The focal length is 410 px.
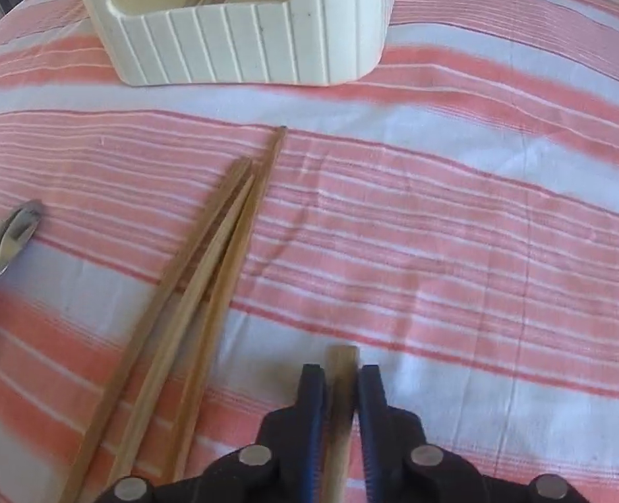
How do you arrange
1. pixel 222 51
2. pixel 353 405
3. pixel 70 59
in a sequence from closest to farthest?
1. pixel 353 405
2. pixel 222 51
3. pixel 70 59

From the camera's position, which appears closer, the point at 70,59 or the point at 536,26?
the point at 536,26

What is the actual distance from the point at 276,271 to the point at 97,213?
9.1 cm

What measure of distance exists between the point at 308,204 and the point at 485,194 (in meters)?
0.071

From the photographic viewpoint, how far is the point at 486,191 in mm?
150

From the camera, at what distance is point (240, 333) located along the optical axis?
133mm

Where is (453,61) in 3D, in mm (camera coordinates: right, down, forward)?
(75, -102, 189)

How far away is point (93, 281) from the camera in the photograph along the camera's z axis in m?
0.149

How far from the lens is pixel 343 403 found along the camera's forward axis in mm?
118

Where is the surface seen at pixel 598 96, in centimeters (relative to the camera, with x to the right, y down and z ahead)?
(16.1, -9.1, 17.3)

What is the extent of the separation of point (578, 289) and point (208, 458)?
0.143 m

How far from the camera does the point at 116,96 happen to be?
8.15 inches

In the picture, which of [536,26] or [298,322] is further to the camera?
[536,26]

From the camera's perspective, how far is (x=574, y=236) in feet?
0.449

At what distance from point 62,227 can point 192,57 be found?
105 millimetres

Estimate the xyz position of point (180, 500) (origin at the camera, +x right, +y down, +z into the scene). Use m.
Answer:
(-0.027, 0.050, 0.069)

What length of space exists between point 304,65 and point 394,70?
4.6 cm

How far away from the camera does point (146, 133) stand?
0.186 m

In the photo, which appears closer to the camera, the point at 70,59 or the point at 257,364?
the point at 257,364

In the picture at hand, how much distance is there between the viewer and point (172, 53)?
0.183 m

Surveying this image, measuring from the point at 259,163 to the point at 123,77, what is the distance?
0.116 m

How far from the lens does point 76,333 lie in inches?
5.45

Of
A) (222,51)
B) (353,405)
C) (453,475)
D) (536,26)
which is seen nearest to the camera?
(453,475)
